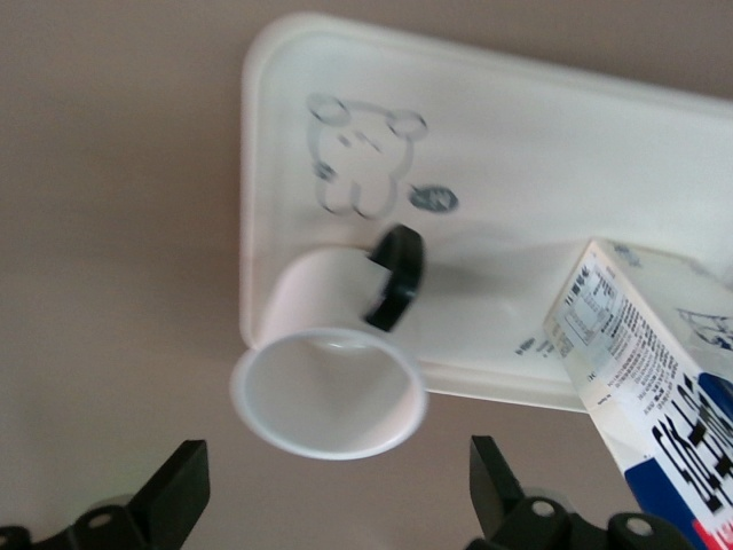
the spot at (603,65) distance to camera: 213 mm
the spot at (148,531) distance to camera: 110 mm
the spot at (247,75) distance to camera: 221 mm
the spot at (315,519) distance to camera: 445 mm
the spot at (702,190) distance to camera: 244 mm
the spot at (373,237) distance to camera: 268 mm
